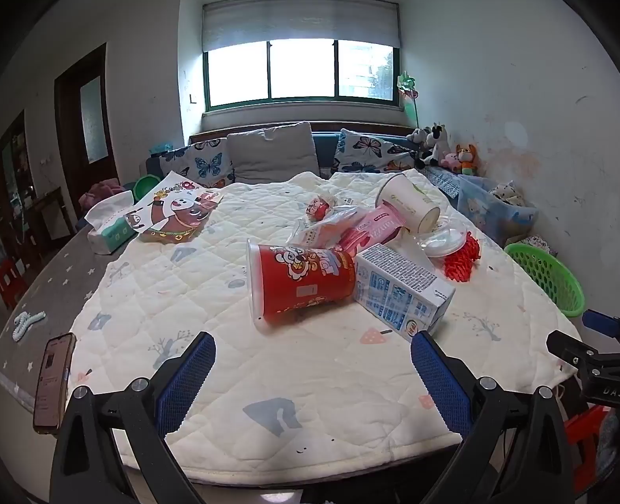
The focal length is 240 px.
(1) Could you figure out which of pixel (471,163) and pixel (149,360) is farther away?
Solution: It's pixel (471,163).
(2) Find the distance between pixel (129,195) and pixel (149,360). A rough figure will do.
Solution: 47 cm
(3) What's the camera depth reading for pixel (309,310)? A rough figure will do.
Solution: Somewhere near 28 cm.
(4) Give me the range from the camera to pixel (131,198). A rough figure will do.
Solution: 49 cm.
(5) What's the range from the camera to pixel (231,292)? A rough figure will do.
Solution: The camera is 31 cm from pixel (231,292).
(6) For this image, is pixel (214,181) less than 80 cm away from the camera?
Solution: No
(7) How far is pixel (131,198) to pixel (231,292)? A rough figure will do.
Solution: Roughly 44 cm.
